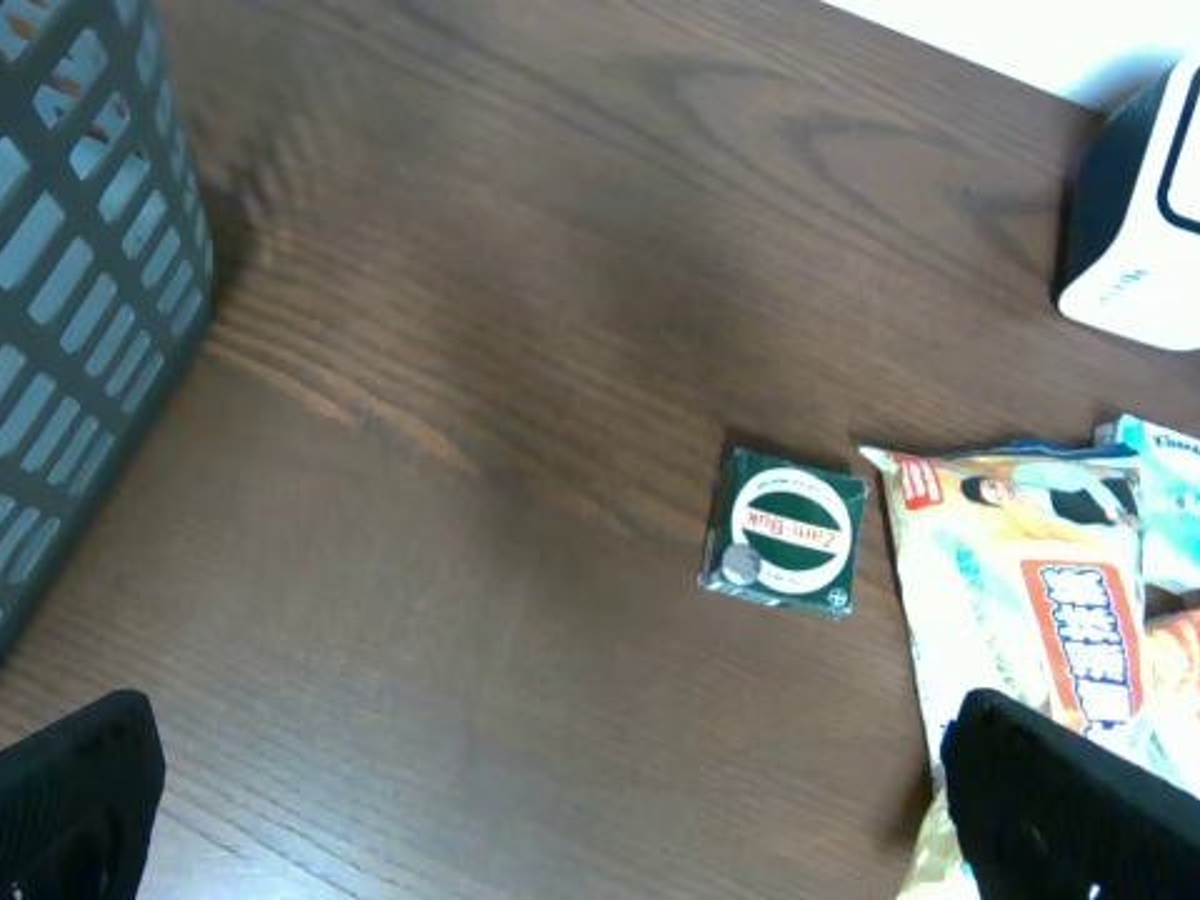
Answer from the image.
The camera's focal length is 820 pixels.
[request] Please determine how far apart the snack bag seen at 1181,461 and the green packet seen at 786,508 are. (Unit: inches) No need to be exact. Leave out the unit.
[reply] 8
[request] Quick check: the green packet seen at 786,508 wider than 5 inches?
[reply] No.
